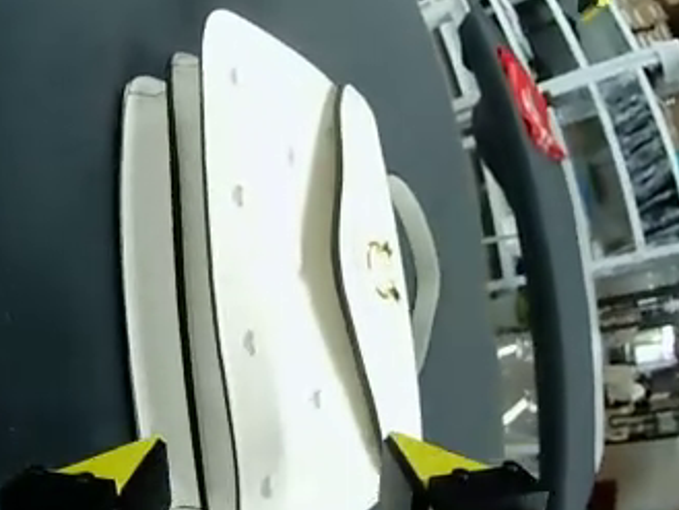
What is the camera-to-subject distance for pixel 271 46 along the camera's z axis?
0.169 metres

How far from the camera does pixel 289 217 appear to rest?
157mm

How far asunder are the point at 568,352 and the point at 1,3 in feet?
3.637

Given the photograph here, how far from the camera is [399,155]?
37.0 cm

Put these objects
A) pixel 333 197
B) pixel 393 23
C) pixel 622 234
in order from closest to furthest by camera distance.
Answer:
pixel 333 197
pixel 393 23
pixel 622 234

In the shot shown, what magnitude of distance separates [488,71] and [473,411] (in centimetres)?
89.9

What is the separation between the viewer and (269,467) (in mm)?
123

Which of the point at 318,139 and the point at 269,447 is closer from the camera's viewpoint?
the point at 269,447

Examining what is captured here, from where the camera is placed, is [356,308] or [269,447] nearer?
[269,447]

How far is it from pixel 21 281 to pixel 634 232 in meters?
2.734

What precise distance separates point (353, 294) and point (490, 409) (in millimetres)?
344

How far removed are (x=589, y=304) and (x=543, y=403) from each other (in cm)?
72.6

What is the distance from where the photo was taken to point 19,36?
130mm

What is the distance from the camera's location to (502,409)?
0.469 meters

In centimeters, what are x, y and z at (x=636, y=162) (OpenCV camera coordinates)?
(180.7, -56.6, 214.2)

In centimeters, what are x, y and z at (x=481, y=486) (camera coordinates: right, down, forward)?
(3.0, 4.5, 7.5)

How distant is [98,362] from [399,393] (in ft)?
0.416

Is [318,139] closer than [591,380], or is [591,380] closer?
[318,139]

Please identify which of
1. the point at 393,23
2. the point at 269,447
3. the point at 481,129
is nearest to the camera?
the point at 269,447

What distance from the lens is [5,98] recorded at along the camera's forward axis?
124 mm

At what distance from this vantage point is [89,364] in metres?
0.135

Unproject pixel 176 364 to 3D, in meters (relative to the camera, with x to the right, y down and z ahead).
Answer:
(-0.064, 0.043, 0.160)

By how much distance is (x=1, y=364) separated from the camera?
0.108 metres
